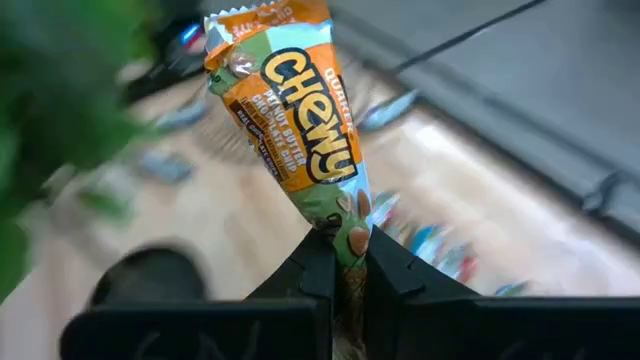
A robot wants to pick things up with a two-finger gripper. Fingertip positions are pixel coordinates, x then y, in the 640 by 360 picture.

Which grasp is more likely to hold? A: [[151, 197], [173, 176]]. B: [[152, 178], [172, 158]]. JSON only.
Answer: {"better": "B", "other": "finger_hits_object"}

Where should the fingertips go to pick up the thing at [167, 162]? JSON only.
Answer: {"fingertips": [[156, 185], [182, 155]]}

